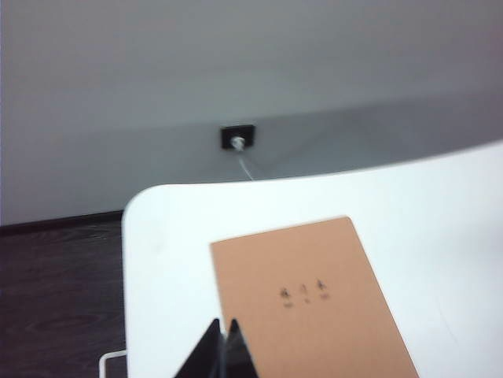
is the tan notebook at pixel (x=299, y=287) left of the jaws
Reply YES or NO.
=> NO.
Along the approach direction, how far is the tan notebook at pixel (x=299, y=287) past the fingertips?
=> 9.3 in.
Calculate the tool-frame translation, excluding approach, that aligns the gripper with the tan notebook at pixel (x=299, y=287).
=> 2.1 in right; 8.4 in down.
